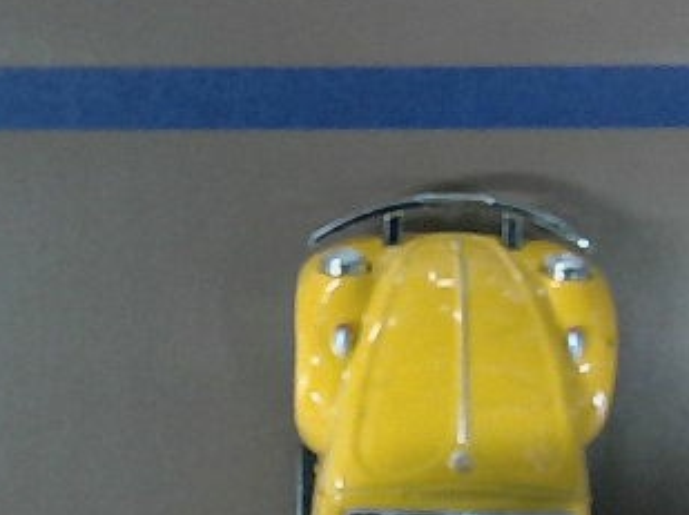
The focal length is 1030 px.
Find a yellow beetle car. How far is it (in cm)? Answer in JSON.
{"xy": [455, 328], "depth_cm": 14.2}
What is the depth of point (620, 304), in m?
0.174
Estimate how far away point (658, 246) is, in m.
0.173
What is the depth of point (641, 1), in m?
0.169
